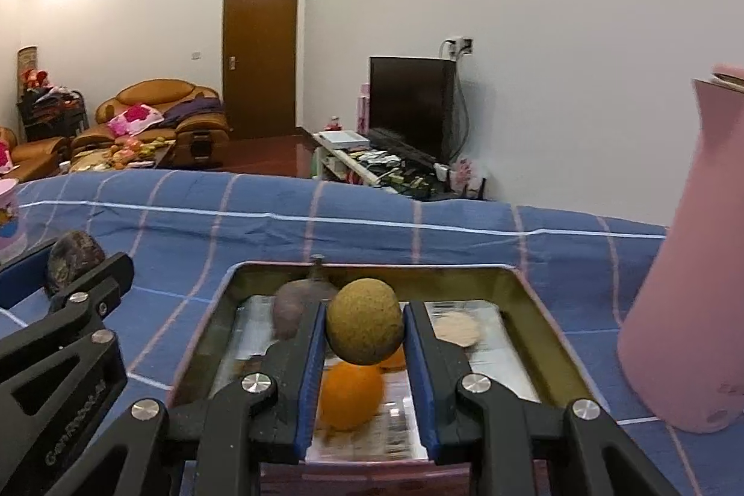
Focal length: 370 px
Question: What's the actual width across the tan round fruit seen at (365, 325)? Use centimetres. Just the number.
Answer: 2.3

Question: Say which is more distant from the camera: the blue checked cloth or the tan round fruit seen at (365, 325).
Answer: blue checked cloth

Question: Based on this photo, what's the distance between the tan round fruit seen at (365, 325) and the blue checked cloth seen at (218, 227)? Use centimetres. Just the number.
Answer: 25.0

